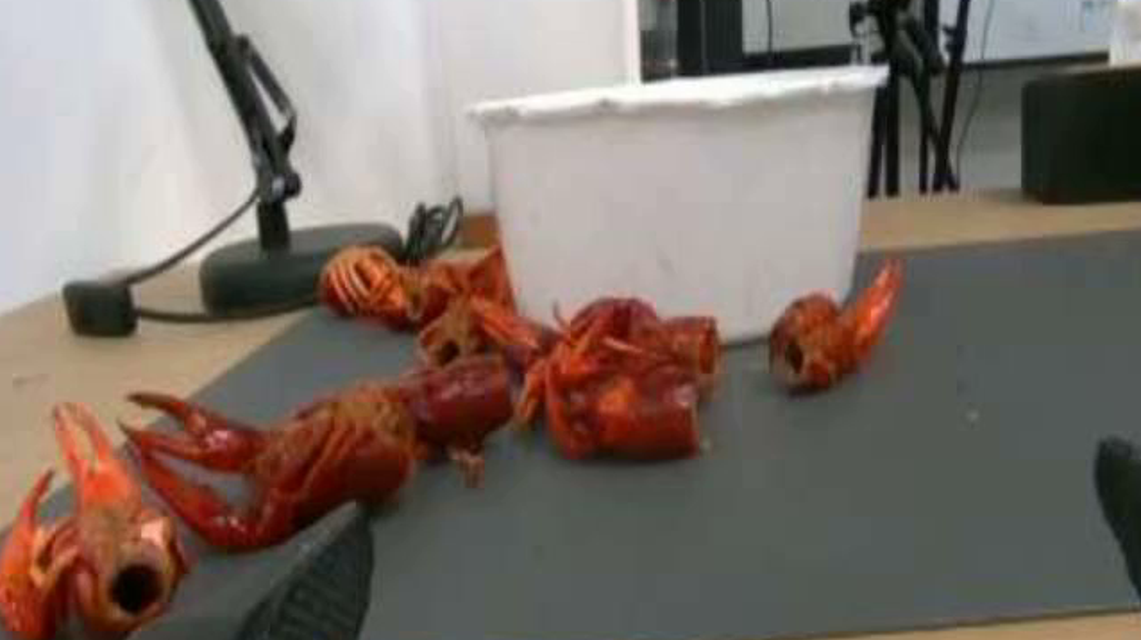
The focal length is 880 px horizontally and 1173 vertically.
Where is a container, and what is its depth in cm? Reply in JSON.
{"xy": [700, 195], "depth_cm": 38.5}
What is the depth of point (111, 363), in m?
0.500
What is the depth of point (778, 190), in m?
0.392
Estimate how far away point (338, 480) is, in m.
0.276
